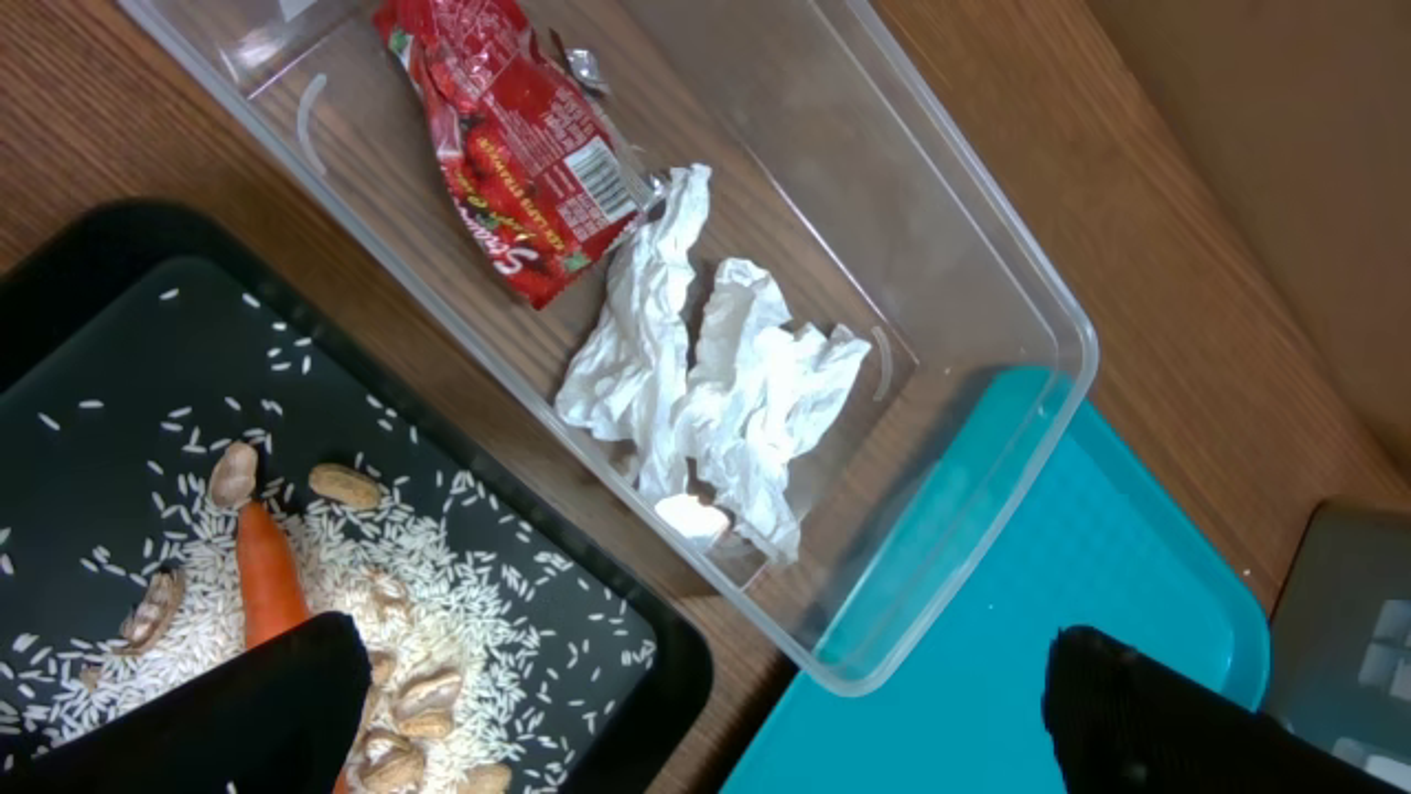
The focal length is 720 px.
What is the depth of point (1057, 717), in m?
0.09
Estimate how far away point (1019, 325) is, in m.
0.32
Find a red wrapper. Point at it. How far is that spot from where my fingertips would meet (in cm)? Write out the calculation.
Where the fingertips would meet: pixel (700, 652), depth: about 9.5 cm
Red wrapper: pixel (525, 153), depth: about 28.1 cm
Ahead = object depth - fingertip depth = 28.1 - 9.5 = 18.6 cm
Right of the fingertips: about -7.1 cm
Down from the fingertips: about -13.1 cm
Straight-line distance = sqrt(ahead^2 + right^2 + down^2) = sqrt(18.6^2 + (-7.1)^2 + (-13.1)^2) = 23.8 cm
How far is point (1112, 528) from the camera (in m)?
0.43
